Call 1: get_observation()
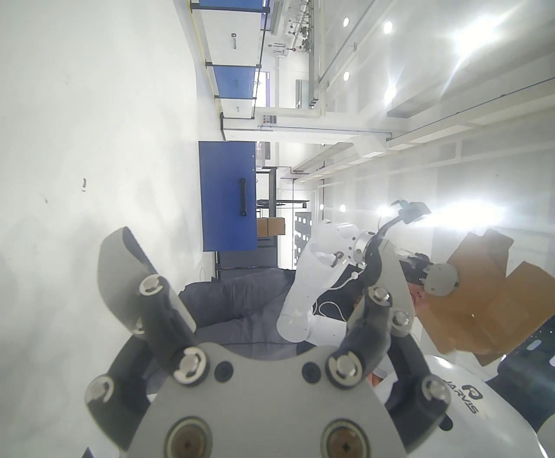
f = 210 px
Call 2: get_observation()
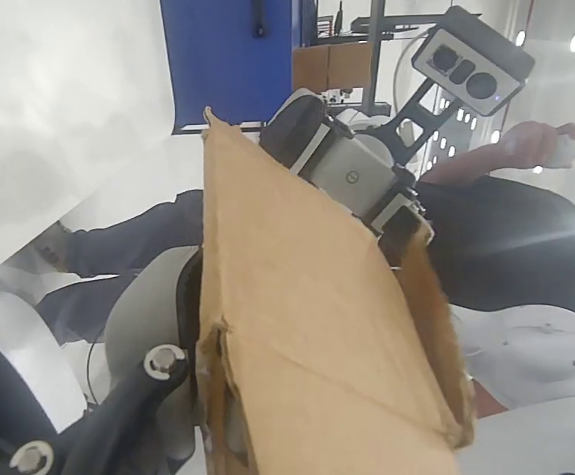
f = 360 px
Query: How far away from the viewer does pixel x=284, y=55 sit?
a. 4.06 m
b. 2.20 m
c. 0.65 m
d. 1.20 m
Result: c
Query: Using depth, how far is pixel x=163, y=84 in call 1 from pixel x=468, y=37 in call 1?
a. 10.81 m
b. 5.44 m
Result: b
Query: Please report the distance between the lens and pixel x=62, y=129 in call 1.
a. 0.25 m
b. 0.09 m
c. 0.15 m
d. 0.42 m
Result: c
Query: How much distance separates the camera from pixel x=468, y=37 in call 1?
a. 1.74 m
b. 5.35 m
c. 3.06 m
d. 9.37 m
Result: c
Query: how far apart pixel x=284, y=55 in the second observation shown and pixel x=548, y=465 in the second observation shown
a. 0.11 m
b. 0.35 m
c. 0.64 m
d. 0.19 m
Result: c
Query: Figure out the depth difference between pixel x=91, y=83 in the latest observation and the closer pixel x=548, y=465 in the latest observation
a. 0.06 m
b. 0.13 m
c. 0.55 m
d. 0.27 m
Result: a
